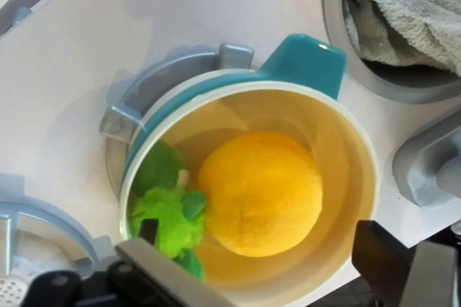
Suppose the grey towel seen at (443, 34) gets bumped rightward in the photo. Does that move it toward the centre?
no
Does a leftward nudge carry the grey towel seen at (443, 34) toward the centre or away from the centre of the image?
toward the centre
